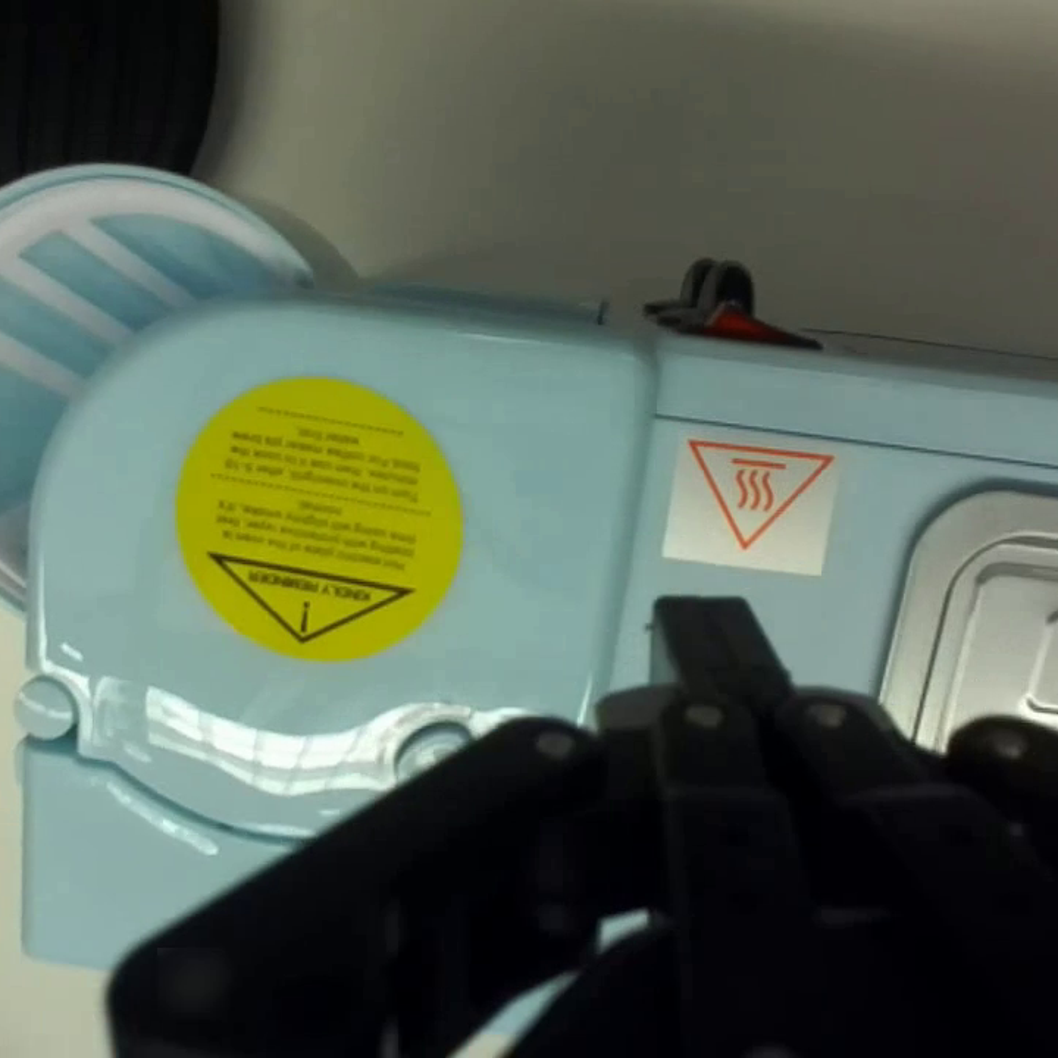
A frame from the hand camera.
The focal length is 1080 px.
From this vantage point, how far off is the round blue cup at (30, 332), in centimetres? Approx. 27.0 cm
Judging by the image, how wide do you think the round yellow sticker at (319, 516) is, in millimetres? Approx. 65 mm
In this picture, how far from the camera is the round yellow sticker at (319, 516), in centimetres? Approx. 23.9 cm
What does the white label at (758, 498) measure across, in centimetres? Approx. 3.5 cm
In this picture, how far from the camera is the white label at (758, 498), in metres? Approx. 0.236 m
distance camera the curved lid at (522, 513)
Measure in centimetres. Approx. 23.5 cm
